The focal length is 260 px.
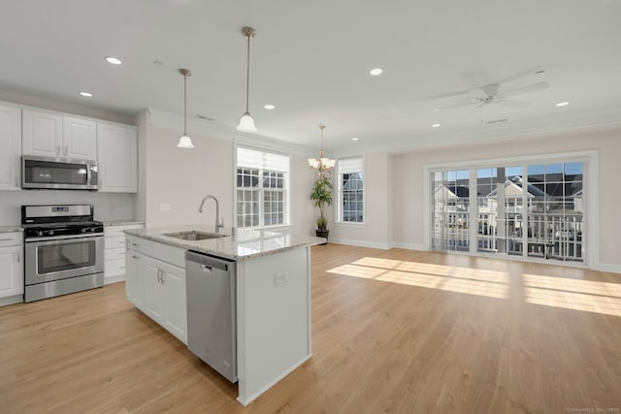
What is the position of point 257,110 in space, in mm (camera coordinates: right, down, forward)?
(-888, -1629, 4438)

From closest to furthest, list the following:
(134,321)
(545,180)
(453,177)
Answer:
(134,321)
(545,180)
(453,177)

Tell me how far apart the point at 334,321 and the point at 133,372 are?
5.96ft

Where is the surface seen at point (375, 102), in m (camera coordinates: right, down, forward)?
(1.01, -1.64, 4.13)

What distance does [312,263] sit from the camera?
553 centimetres

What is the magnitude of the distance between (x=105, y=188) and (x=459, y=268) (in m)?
6.36

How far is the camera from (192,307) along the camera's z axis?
6.71 feet

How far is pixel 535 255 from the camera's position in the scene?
217 inches

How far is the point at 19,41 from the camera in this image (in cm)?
252

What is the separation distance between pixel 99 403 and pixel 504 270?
5818mm

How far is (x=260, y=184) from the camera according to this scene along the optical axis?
6488mm

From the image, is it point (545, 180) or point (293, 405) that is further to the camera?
point (545, 180)

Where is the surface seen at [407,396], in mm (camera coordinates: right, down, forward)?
(646, 1266, 1769)

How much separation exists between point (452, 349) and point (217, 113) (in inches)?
185

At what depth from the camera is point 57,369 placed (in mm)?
2051

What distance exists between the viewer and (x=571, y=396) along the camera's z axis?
1.76 meters

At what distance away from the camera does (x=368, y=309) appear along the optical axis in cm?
315

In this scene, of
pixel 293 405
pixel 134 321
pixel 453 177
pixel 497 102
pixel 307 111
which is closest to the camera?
pixel 293 405

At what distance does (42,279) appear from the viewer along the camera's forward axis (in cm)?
348

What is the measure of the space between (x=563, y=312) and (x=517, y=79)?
9.33ft

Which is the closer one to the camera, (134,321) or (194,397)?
(194,397)

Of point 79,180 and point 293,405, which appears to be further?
point 79,180

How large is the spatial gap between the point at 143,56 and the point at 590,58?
15.8ft
